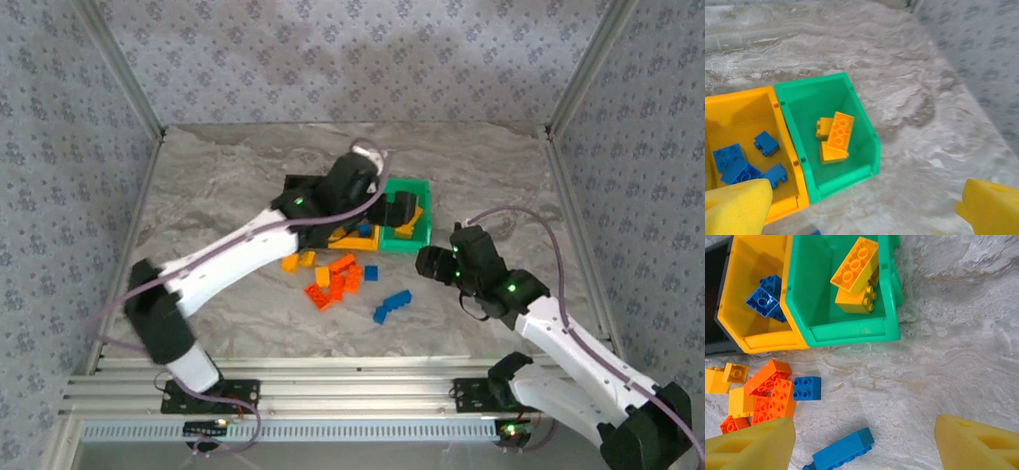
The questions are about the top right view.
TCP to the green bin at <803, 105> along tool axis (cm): 26
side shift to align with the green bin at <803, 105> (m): 0.12 to the left
